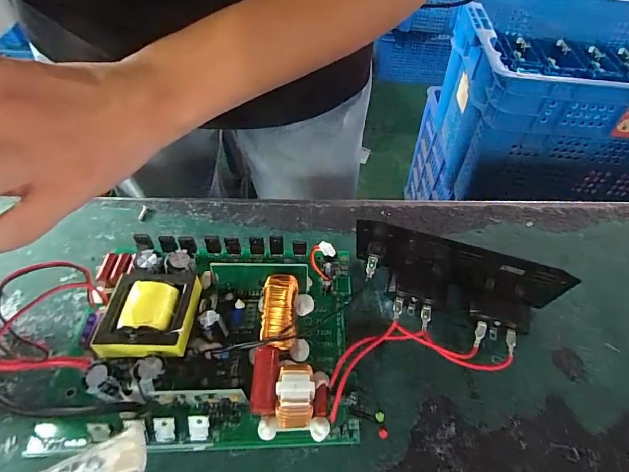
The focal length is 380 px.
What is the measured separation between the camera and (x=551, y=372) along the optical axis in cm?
23.7

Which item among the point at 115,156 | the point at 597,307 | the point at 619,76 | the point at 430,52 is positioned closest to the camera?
the point at 115,156

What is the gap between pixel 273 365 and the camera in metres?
0.22

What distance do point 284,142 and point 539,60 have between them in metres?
0.59

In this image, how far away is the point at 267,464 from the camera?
0.704ft

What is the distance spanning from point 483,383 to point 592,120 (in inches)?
20.69

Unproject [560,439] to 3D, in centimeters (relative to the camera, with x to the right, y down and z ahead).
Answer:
(14.0, 11.4, 21.3)

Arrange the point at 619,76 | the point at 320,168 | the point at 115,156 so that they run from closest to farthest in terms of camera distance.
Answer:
1. the point at 115,156
2. the point at 320,168
3. the point at 619,76

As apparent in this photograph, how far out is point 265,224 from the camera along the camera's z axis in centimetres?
31.8

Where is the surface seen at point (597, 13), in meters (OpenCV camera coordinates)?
(0.668, -0.526, 0.802)

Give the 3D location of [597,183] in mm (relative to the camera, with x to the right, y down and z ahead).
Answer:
(518, -96, 645)

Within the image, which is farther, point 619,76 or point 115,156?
point 619,76

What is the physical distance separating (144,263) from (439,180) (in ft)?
2.66

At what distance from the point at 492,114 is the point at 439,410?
20.21 inches

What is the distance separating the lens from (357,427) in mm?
221

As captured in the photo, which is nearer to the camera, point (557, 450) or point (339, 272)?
point (557, 450)

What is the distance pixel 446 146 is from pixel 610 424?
2.348 ft

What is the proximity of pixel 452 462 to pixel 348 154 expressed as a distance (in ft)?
1.07

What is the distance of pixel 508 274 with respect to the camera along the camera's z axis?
24.0 cm

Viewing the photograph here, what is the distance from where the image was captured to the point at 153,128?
21.7 centimetres

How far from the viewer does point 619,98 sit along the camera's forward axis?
515 mm

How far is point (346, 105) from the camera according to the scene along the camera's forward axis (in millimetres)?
402

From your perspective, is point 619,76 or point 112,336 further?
point 619,76
